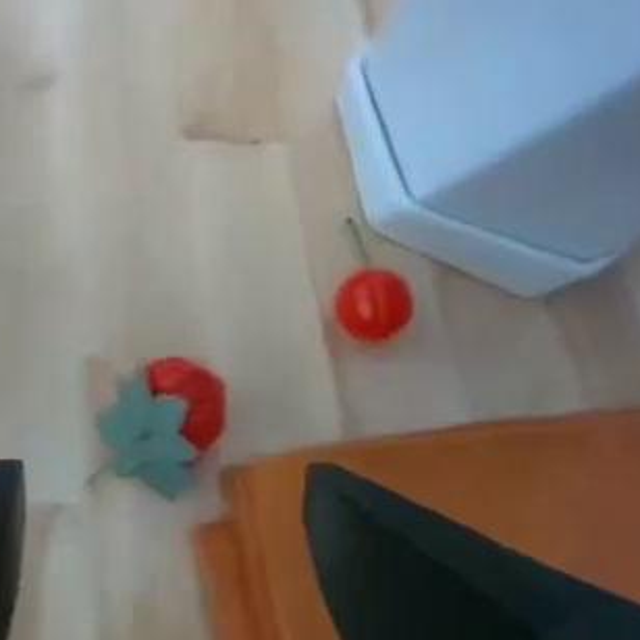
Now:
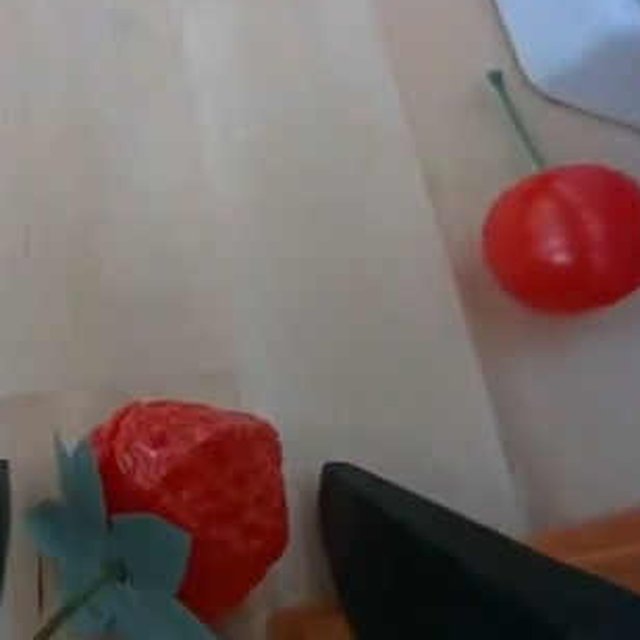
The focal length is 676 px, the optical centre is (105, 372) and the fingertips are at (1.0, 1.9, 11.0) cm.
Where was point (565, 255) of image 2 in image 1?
[368, 313]
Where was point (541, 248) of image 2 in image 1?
[358, 308]
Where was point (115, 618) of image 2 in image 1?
[140, 463]
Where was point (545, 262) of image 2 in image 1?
[359, 316]
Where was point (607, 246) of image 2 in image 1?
[385, 310]
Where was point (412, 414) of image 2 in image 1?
[293, 381]
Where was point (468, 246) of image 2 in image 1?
[328, 304]
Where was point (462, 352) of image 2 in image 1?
[320, 355]
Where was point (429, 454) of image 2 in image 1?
[299, 399]
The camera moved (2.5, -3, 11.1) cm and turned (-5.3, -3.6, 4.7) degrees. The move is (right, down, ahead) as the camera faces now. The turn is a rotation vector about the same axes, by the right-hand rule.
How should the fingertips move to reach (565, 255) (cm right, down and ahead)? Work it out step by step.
In image 1: (368, 313)
Lens distortion: small
With the camera's turn undone = (368, 313) rotated by (5.3, 3.6, -4.7) degrees = (414, 223)
Disparity in x = 414 - 565 = -151 px
Pixels from centre = 414 - 105 = 309 px
Depth = (focal length * move right - pixels from centre * move ahead) / disparity = (676 * 2.5 - 309 * 11.1) / (-151) = (1690 - 3429.9) / (-151) = -1739.9 / (-151) = 11.5 cm
Right of the camera = (x - centre x) * depth / focal length = (565 - 105) * 11.5 / 676 = 7.8 cm
Down from the camera = (y - centre y) * depth / focal length = (255 - 372) * 11.5 / 676 = -2.0 cm
From the fingertips = (right, down, depth) - fingertips = (7.8, -2.0, 11.5) - (1.0, 1.9, 11.0) = (6.8, -3.9, 0.5) cm
Between the fingers? no
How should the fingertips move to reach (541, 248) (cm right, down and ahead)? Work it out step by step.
In image 1: (358, 308)
Lens distortion: small
With the camera's turn undone = (358, 308) rotated by (5.3, 3.6, -4.7) degrees = (403, 218)
Disparity in x = 403 - 541 = -138 px
Pixels from centre = 403 - 105 = 298 px
Depth = (focal length * move right - pixels from centre * move ahead) / disparity = (676 * 2.5 - 298 * 11.1) / (-138) = (1690 - 3307.8) / (-138) = -1617.8 / (-138) = 11.7 cm
Right of the camera = (x - centre x) * depth / focal length = (541 - 105) * 11.7 / 676 = 7.5 cm
Down from the camera = (y - centre y) * depth / focal length = (248 - 372) * 11.7 / 676 = -2.1 cm
From the fingertips = (right, down, depth) - fingertips = (7.5, -2.1, 11.7) - (1.0, 1.9, 11.0) = (6.5, -4.0, 0.7) cm
Between the fingers? no
